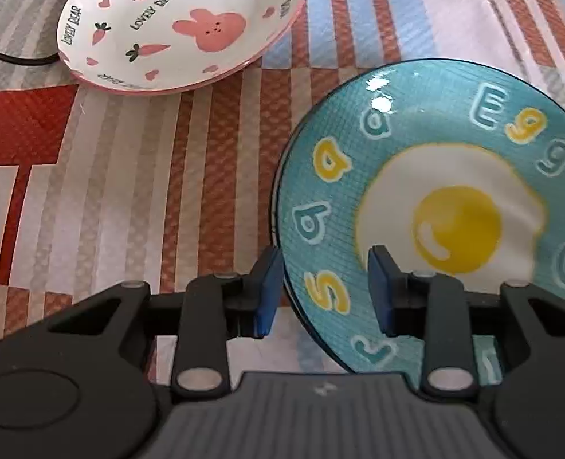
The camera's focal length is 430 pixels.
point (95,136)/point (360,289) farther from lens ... point (95,136)
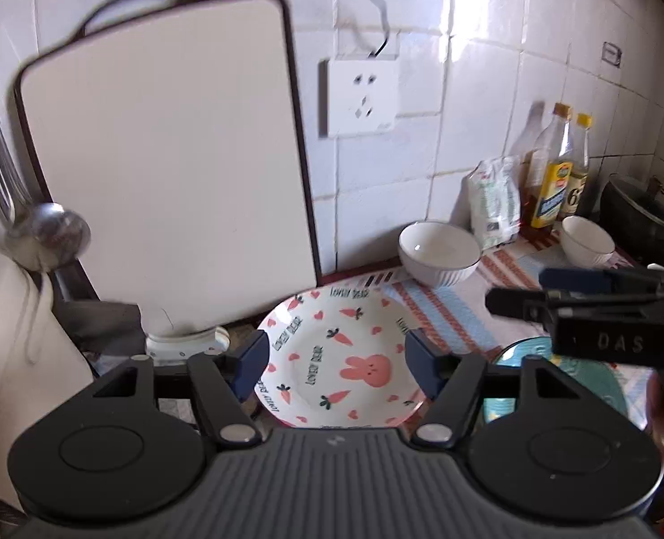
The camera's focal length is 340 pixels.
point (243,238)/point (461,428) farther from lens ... point (243,238)
